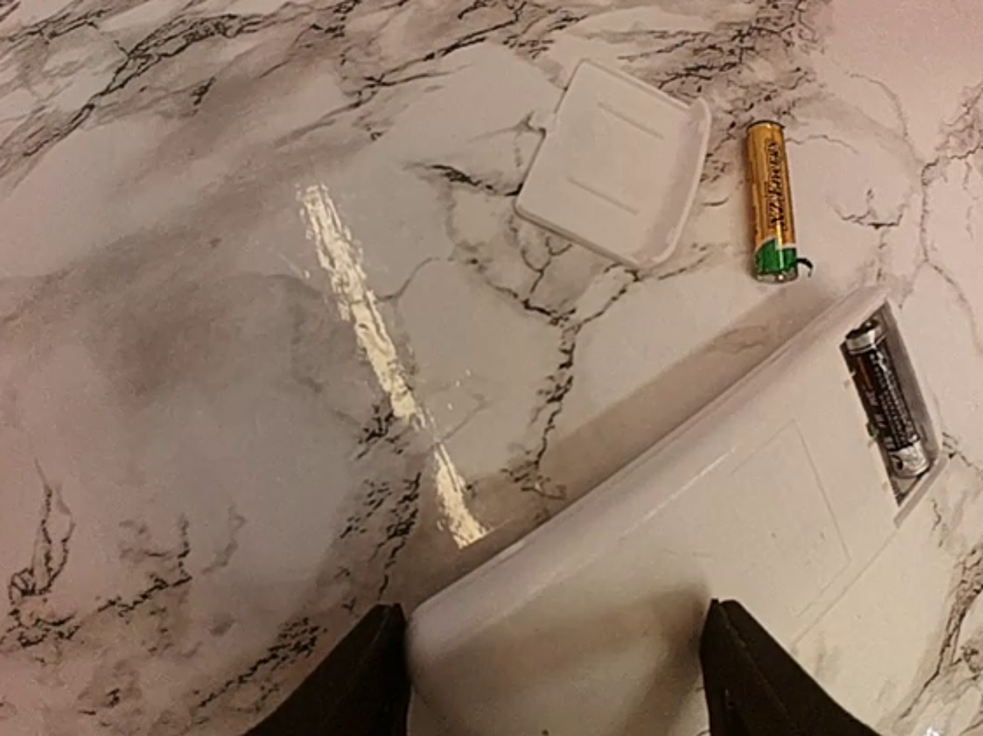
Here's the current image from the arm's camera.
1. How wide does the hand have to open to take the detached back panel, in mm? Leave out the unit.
38
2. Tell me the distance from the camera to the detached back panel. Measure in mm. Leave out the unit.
132
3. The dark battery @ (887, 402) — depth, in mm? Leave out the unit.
125
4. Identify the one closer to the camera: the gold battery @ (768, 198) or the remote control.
remote control
